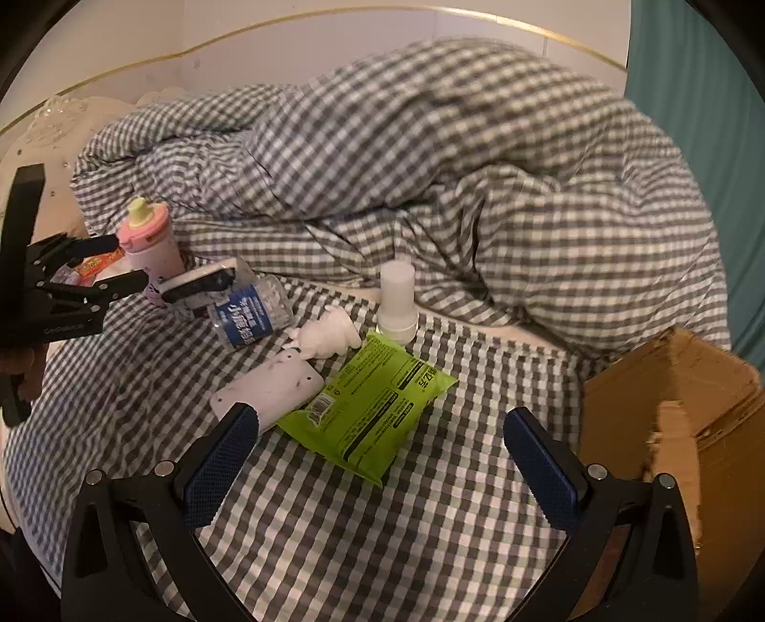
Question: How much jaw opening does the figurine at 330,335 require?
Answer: 6.3 cm

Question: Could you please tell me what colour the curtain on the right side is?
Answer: The curtain is teal.

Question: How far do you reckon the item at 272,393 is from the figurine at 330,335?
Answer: 8.3 cm

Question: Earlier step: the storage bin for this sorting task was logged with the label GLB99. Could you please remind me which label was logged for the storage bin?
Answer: The label was GLB99.

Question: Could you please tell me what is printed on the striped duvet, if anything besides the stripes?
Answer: The duvet is actually checked rather than striped, and no other print is visible on it.

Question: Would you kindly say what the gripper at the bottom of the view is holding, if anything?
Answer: It is holding nothing.

